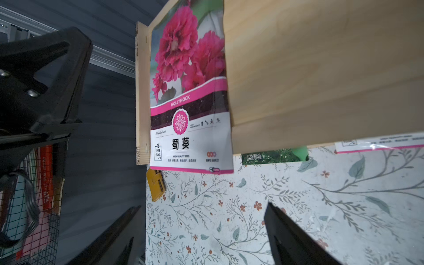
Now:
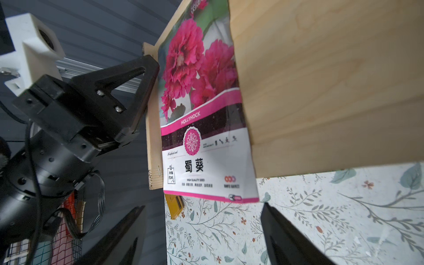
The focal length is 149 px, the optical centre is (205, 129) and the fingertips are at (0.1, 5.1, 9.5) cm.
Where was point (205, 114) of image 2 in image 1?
[194, 98]
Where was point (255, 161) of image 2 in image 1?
[233, 140]
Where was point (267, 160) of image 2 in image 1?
[243, 139]
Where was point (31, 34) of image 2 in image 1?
out of view
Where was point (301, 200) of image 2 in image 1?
[271, 185]
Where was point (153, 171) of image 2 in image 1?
[141, 148]
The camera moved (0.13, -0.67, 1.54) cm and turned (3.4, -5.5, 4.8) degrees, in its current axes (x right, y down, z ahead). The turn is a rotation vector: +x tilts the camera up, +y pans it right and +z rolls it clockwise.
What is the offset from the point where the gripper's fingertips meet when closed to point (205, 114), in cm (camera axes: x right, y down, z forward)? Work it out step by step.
Match in image 1: (194, 98)
Lens distortion: small
Without the rotation = (194, 98) rotated by (-3.4, 5.5, -4.8) degrees = (206, 108)
Parallax in y = 108 - 114 = -6 px, too small to triangulate
Estimated depth ~ 12.3 cm
Right of the camera = (x - centre x) * depth / focal length = (205 - 205) * 12.3 / 149 = 0.0 cm
Down from the camera = (y - centre y) * depth / focal length = (114 - 129) * 12.3 / 149 = -1.2 cm
Offset = (right, down, depth) - fingertips = (0.0, -1.2, 12.3) - (0.1, 5.1, 9.5) = (-0.1, -6.3, 2.8) cm
Between the fingers? no
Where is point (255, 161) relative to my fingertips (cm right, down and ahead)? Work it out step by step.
Match in image 1: (233, 140)
Lens distortion: small, but non-square pixels can throw off triangulation
Estimated depth ~ 9.2 cm
Right of the camera ~ 3.1 cm
Down from the camera ~ 1.8 cm
Offset = (right, down, depth) - fingertips = (3.1, 1.8, 9.2) - (0.1, 5.1, 9.5) = (3.0, -3.3, -0.3) cm
Between the fingers? no
